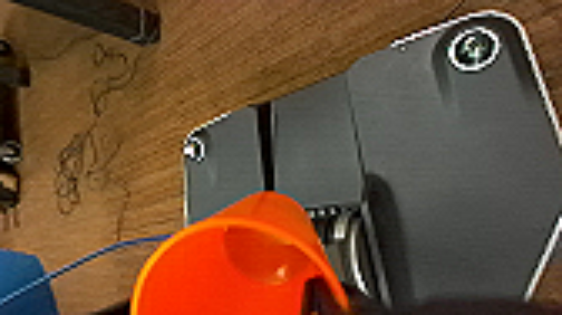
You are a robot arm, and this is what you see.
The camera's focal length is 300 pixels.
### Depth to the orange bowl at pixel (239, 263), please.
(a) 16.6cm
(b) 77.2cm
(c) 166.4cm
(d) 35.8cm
(a)

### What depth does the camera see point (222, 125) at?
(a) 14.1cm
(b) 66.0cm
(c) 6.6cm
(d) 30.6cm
(b)

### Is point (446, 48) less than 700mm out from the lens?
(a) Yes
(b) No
(a)

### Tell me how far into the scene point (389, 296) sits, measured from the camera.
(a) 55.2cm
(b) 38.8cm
(b)

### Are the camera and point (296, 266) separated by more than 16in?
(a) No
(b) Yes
(a)

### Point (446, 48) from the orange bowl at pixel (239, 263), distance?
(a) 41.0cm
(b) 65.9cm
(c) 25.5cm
(a)

